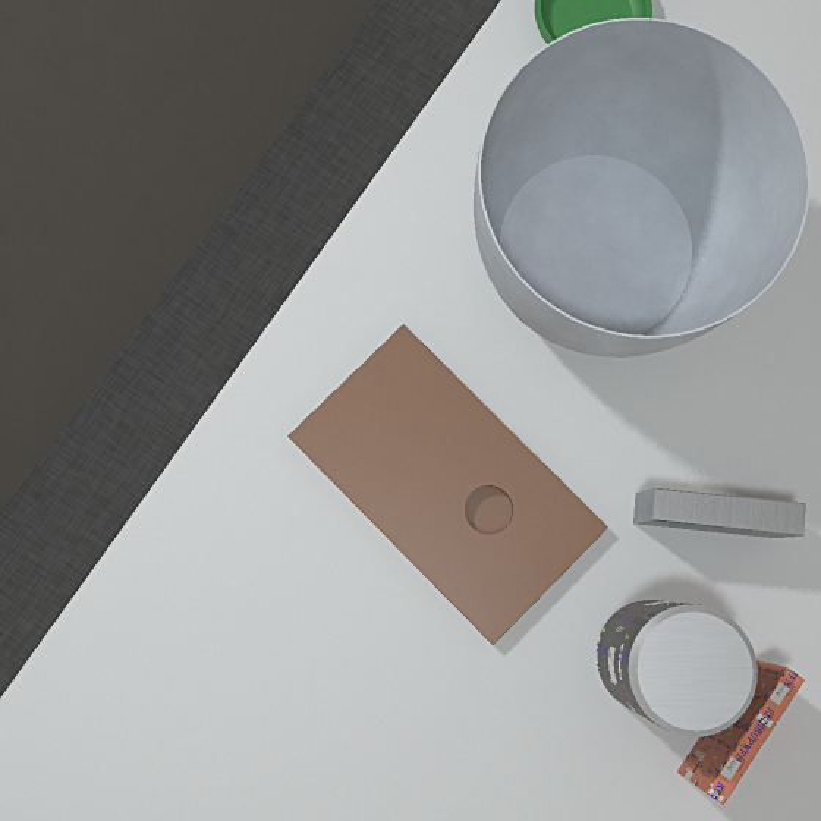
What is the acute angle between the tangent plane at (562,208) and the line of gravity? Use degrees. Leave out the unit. 90
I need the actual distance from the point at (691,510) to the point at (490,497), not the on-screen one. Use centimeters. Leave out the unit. 13.3
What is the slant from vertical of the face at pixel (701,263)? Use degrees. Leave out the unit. 24
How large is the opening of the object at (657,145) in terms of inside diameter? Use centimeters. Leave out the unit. 18.5
